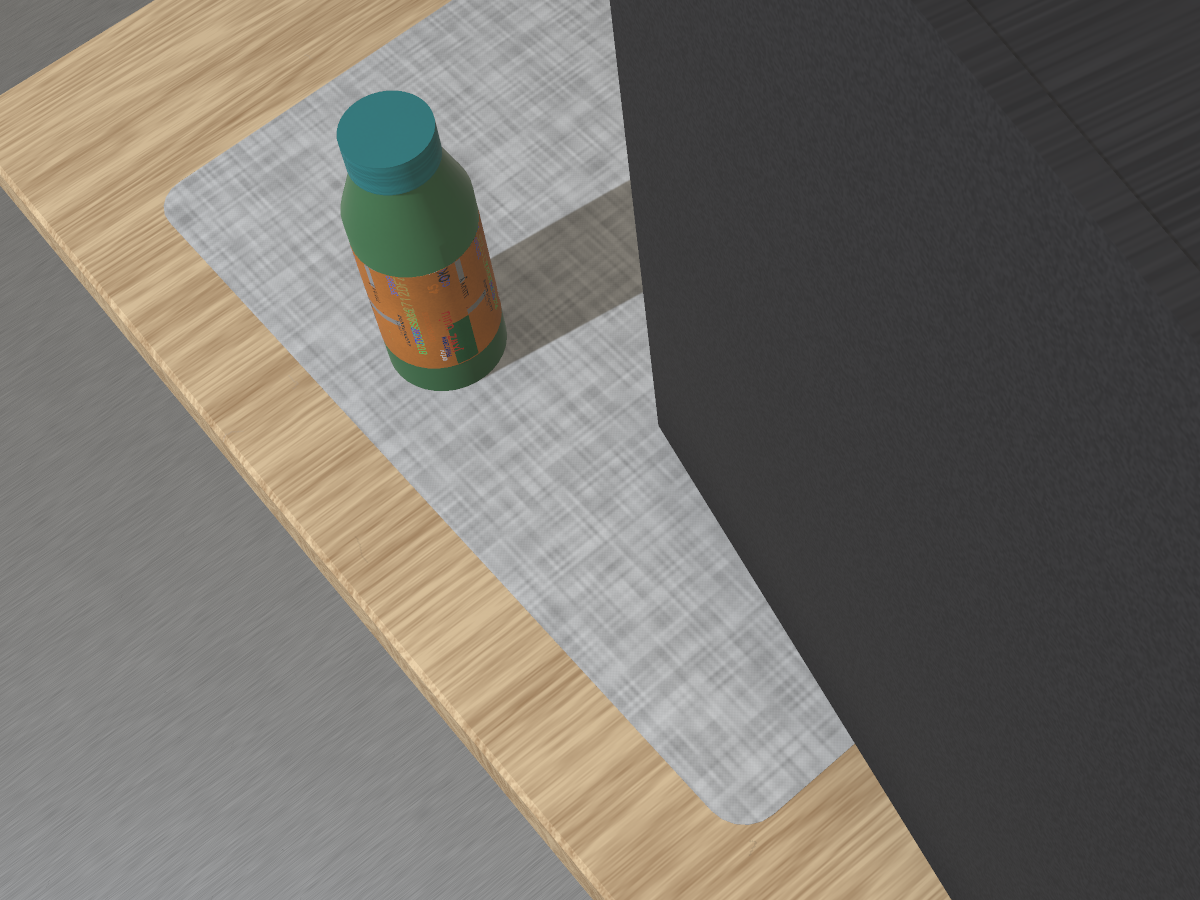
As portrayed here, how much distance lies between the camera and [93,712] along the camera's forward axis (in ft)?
5.177

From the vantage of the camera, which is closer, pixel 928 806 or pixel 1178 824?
pixel 1178 824

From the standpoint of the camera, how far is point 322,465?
614mm

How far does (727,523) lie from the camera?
576 mm

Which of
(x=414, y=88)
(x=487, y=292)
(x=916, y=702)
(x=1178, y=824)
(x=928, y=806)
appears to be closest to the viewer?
(x=1178, y=824)

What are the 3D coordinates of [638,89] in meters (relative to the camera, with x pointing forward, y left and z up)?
(0.445, -0.010, 0.090)

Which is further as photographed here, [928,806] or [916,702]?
[928,806]

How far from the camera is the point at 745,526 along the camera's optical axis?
55.4 centimetres

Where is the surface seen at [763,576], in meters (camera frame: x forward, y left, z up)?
(0.562, -0.052, -0.040)

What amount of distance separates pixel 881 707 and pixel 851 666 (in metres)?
0.016

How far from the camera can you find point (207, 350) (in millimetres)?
642

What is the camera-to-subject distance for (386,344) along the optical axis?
24.26 inches

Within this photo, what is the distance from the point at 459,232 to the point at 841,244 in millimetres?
223

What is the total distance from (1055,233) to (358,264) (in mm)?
342

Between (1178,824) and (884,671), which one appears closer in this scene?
(1178,824)

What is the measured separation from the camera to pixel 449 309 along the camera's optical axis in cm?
58.4

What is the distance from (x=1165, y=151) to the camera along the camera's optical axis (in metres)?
0.260

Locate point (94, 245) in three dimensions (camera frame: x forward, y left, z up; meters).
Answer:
(0.670, 0.190, 0.077)

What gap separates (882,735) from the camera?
51.0 centimetres

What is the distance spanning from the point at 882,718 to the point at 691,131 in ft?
0.592

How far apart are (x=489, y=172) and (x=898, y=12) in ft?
1.307

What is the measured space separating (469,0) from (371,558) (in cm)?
25.0

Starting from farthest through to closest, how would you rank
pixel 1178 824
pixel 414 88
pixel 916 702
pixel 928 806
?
pixel 414 88, pixel 928 806, pixel 916 702, pixel 1178 824
